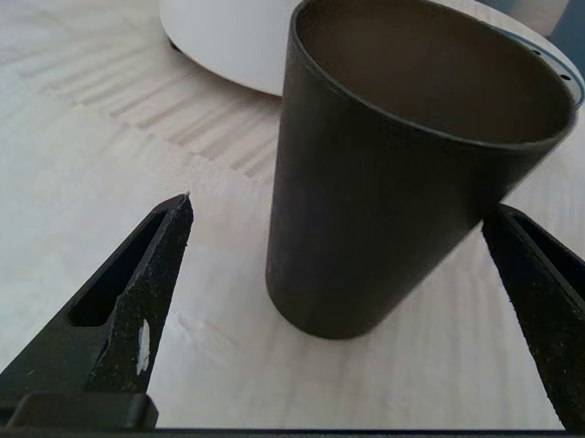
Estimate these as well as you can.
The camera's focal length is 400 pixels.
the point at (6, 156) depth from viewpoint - 22.0 centimetres
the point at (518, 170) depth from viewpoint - 10.0 centimetres
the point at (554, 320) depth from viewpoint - 8.9 centimetres
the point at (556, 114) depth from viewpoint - 11.0 centimetres
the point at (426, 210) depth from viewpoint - 10.8 centimetres
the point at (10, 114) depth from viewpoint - 24.3 centimetres
